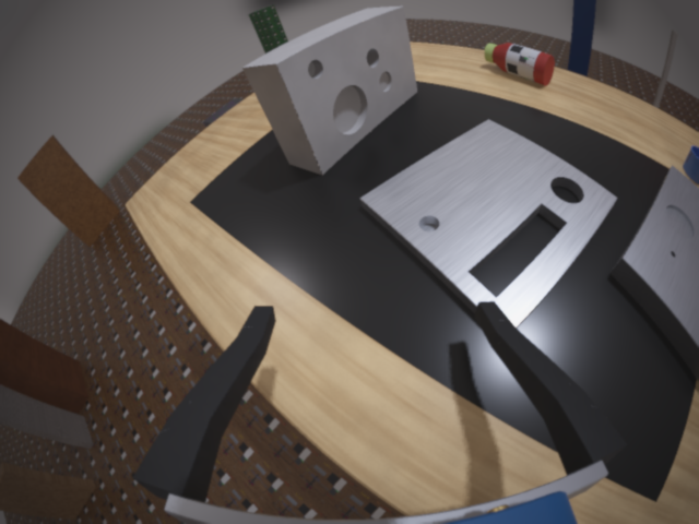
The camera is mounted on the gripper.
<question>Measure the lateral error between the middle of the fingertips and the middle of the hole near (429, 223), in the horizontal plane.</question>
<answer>8.3 cm</answer>
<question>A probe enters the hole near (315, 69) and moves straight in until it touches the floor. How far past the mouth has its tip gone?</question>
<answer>1.0 cm</answer>
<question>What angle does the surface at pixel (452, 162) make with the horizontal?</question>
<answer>0°</answer>
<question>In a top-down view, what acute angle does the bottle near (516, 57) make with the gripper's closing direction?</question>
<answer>52°</answer>
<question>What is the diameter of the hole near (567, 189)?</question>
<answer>3.0 cm</answer>
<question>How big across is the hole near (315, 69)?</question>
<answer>1.7 cm</answer>
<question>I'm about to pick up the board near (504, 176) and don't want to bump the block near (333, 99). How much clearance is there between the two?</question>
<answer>6.3 cm</answer>
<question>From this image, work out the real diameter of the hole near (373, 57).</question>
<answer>2.0 cm</answer>
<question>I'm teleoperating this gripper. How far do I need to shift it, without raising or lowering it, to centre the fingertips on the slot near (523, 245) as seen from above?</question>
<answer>10.5 cm</answer>
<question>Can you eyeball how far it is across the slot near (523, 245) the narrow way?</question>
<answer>2.5 cm</answer>
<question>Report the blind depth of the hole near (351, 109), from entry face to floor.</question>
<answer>0.9 cm</answer>
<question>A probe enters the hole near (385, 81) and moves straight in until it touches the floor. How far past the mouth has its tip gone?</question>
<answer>0.4 cm</answer>
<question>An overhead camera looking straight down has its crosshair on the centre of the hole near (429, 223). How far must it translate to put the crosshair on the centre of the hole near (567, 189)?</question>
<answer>11.9 cm</answer>
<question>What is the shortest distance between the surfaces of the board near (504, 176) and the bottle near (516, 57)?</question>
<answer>14.5 cm</answer>
